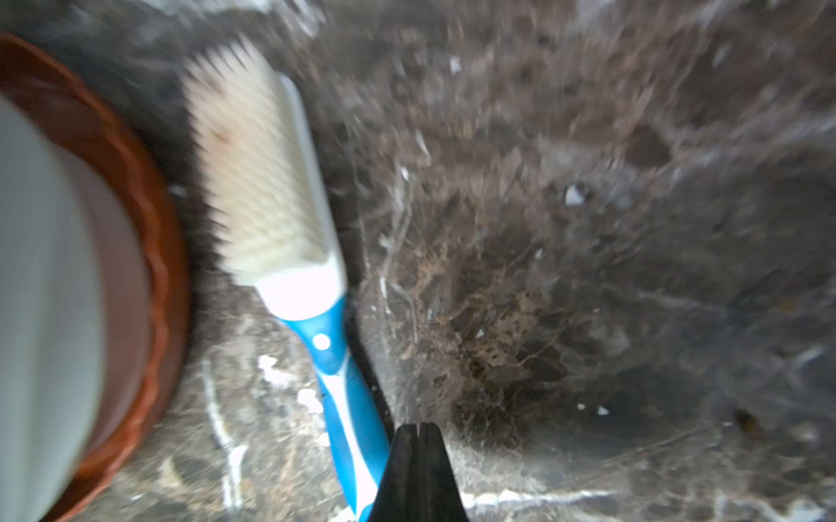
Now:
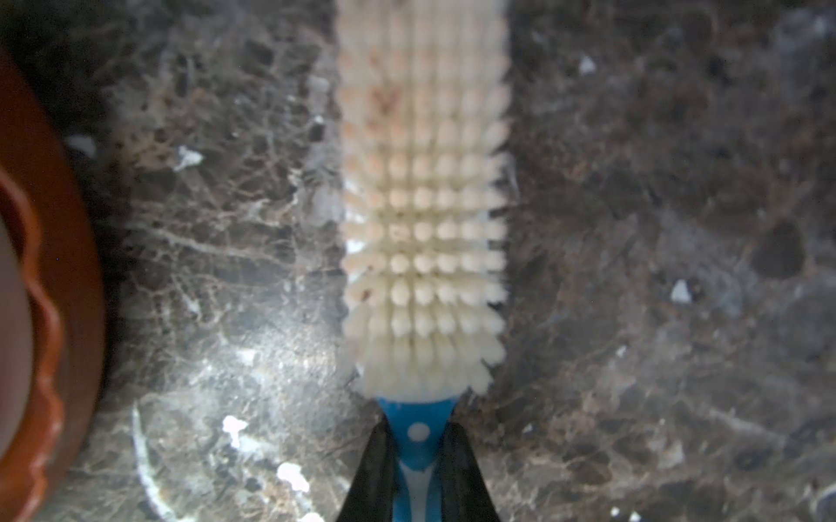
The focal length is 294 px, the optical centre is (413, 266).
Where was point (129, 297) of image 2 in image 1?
[202, 279]
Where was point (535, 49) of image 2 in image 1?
[420, 66]
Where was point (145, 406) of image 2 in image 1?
[212, 356]
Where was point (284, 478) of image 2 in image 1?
[302, 403]
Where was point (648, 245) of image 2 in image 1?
[534, 168]
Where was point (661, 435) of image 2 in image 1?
[600, 323]
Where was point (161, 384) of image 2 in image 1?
[221, 337]
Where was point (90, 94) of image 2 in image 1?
[182, 162]
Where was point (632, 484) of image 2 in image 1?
[589, 375]
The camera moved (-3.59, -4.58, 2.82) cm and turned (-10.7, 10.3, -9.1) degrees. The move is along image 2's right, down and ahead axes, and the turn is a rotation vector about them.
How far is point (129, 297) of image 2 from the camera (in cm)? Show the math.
Same point in image 1: (202, 279)
Lens distortion: small
Corrected for the turn = (202, 279) rotated by (10.7, -10.3, 9.1) degrees = (108, 176)
Disparity in y = 176 - 297 = -121 px
Pixels from centre = 176 - 266 = -90 px
Depth = (focal length * move down - pixels from centre * move ahead) / disparity = (294 * (-4.58) - (-90) * 2.82) / (-121) = (-1346.52 - (-253.8)) / (-121) = -1092.72 / (-121) = 9.0 cm
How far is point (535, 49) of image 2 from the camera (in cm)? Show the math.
Same point in image 1: (420, 66)
Lens distortion: small, but non-square pixels can throw off triangulation
Depth by eye: about 7.7 cm
